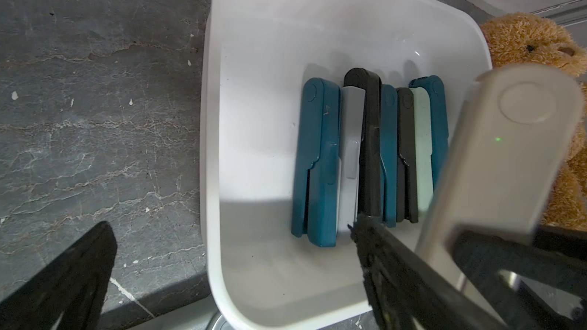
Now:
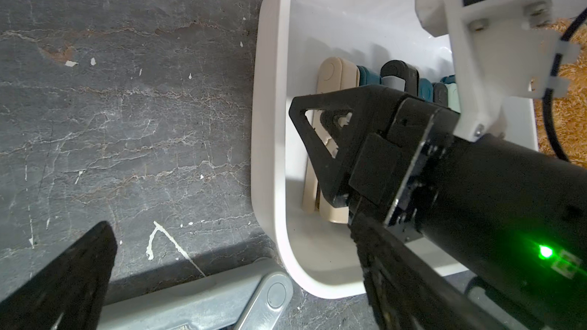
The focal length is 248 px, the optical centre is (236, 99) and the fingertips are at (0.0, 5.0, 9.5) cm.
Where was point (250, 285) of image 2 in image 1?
[200, 326]
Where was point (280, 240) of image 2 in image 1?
[214, 278]
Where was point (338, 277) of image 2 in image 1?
[287, 315]
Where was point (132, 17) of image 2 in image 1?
[61, 43]
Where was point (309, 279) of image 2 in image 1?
[246, 323]
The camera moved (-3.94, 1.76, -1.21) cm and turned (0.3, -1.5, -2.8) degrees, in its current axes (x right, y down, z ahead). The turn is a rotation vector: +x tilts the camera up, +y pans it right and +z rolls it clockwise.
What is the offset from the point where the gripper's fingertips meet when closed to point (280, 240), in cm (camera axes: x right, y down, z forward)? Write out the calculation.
Match in image 1: (214, 278)
Lens distortion: small
With the camera's turn undone = (214, 278) rotated by (-0.3, 1.5, 2.8) degrees = (212, 278)
Disparity in x = 212 - 280 = -68 px
Pixels from centre = 212 - 236 = -24 px
Depth = (focal length · move right - pixels from centre · move ahead) / disparity = (248 · (-3.94) - (-24) · (-1.21)) / (-68) = (-977.12 - 29.04) / (-68) = -1006.16 / (-68) = 14.8 cm
Right of the camera ≈ 2.7 cm
Down from the camera ≈ 7.8 cm
Offset = (right, down, depth) - fingertips = (2.7, 7.8, 14.8) - (0.0, 5.0, 9.5) = (2.7, 2.8, 5.3) cm
Would closing now pinch that exact spot? no
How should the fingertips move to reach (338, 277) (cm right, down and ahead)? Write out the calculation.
Match in image 1: (287, 315)
Lens distortion: small
With the camera's turn undone = (287, 315) rotated by (-0.3, 1.5, 2.8) degrees = (283, 321)
Disparity in x = 283 - 338 = -55 px
Pixels from centre = 283 - 236 = 47 px
Depth = (focal length · move right - pixels from centre · move ahead) / disparity = (248 · (-3.94) - 47 · (-1.21)) / (-55) = (-977.12 - (-56.87)) / (-55) = -920.25 / (-55) = 16.7 cm
Right of the camera ≈ 6.9 cm
Down from the camera ≈ 11.3 cm
Offset = (right, down, depth) - fingertips = (6.9, 11.3, 16.7) - (0.0, 5.0, 9.5) = (6.9, 6.3, 7.2) cm
Would closing now pinch that exact spot? no
